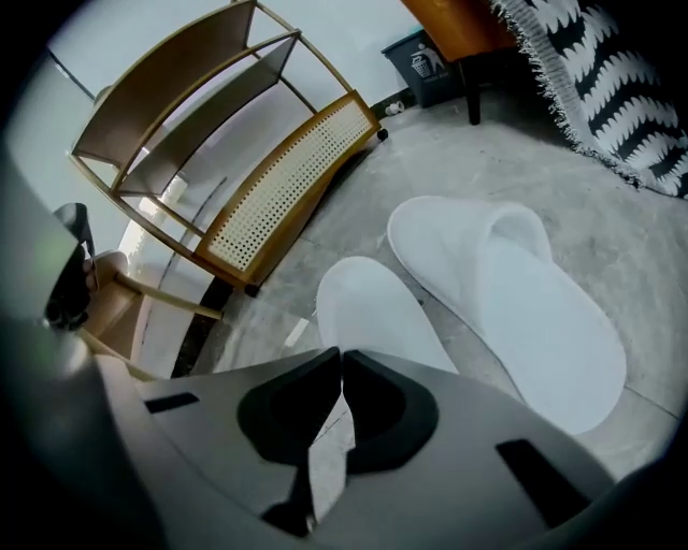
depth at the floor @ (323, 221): 0.38 m
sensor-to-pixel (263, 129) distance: 0.47 m
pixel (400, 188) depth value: 0.26 m
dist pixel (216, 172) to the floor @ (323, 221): 0.48 m
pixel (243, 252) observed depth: 0.35 m
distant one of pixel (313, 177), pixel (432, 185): pixel (313, 177)
